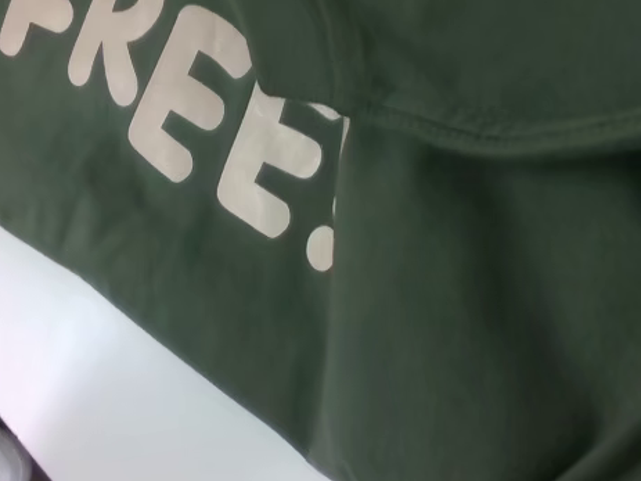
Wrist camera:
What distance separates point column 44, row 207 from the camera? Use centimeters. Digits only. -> 30.9
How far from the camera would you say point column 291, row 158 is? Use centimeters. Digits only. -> 26.0
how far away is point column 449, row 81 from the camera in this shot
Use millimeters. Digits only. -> 231
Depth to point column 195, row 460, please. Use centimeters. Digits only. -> 27.6
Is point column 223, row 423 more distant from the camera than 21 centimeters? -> Yes
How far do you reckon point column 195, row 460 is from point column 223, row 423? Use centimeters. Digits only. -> 1.7
